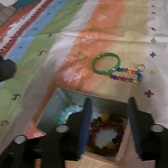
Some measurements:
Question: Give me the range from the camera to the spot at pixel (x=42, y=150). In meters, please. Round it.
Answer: roughly 0.07 meters

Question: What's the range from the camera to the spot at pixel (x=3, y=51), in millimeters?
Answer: roughly 527 millimeters

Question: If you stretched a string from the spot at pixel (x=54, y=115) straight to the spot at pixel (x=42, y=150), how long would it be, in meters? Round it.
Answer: roughly 0.20 meters

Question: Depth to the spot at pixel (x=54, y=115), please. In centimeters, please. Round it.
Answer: roughly 26 centimeters

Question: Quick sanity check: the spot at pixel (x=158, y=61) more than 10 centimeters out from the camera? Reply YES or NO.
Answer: YES

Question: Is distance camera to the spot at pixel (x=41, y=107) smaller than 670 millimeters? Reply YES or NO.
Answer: YES

